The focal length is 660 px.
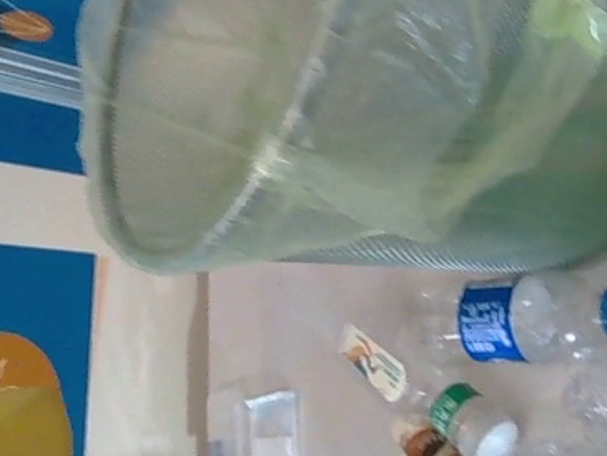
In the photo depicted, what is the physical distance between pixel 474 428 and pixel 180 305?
58.4cm

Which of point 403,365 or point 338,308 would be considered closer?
point 403,365

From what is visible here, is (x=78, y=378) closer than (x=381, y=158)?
No

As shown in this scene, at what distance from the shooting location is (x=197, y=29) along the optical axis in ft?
1.408

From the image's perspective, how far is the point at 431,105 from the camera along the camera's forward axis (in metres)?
0.218

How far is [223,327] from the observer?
0.846 meters

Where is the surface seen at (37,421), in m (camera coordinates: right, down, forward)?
(-0.035, 0.026, 0.092)

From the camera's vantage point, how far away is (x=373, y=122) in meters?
0.217

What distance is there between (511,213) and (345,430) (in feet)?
1.188

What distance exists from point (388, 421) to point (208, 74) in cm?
32.8

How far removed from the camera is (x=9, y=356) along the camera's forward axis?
0.805 metres

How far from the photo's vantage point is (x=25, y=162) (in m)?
0.880

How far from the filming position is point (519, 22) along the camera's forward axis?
0.243 meters

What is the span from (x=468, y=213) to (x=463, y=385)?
0.671ft

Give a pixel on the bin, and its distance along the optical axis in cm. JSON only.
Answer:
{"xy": [389, 40], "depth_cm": 20.5}

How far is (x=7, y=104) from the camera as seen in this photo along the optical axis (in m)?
0.889

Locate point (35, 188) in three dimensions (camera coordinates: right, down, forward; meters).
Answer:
(-0.344, -0.052, 0.879)

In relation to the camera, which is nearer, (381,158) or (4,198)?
(381,158)
